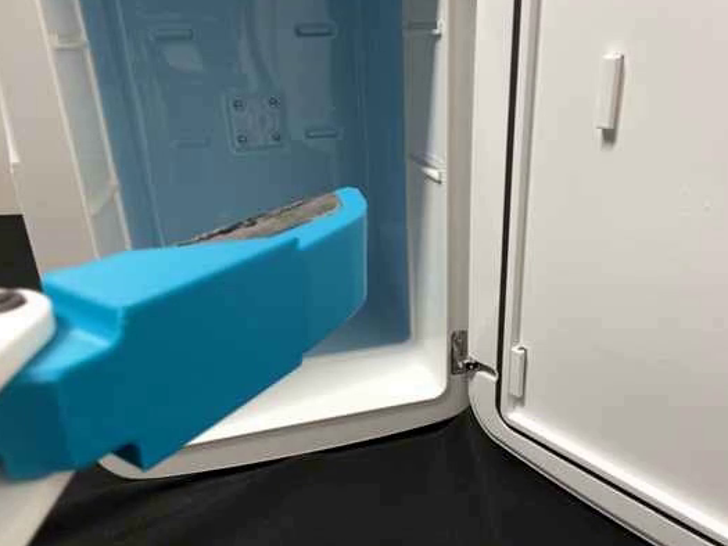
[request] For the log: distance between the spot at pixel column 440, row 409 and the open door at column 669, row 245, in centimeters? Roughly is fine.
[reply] 21 cm.
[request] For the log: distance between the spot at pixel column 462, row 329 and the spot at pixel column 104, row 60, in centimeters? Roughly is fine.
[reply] 34 cm.
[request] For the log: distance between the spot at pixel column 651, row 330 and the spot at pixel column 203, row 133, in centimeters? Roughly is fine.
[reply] 40 cm.
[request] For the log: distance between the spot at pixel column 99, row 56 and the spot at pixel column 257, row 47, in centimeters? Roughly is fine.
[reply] 12 cm.
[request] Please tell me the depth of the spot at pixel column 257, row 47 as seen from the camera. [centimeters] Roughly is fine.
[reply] 52 cm.
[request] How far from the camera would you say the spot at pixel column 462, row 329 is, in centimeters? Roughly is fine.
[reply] 41 cm.
